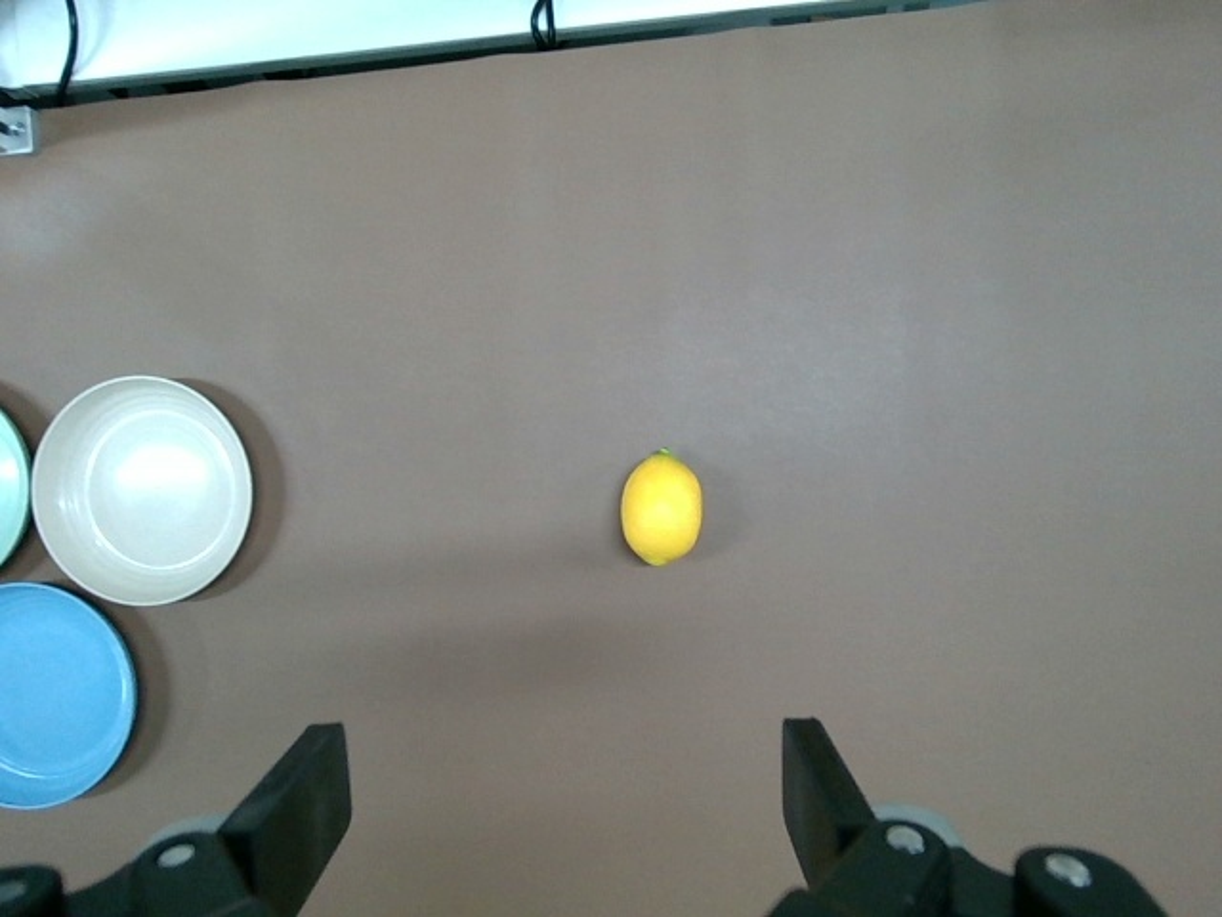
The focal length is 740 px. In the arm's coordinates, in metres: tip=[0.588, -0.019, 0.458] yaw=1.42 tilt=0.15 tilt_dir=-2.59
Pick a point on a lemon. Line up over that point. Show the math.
Lemon: pixel (663, 505)
Where the gripper would land: (648, 537)
Gap right in the image ~ 0.012 m
Gap up in the image ~ 0.025 m
Image right, in the arm's axes = (cos(yaw), sin(yaw)) = (cos(1.42), sin(1.42)) = (0.150, 0.989)
Image up, in the arm's axes = (-sin(yaw), cos(yaw)) = (-0.989, 0.150)
Move = gap right * image right + gap up * image up = 0.012 * (0.150, 0.989) + 0.025 * (-0.989, 0.150) = (-0.023, 0.016) m
New position = tip + move = (0.588, -0.019) + (-0.023, 0.016) = (0.565, -0.003) m
Length of the move = sqrt((-0.023)**2 + 0.016**2) = 0.028 m
Already lined up (within 0.02 m)? 0.028 >= 0.02, so no
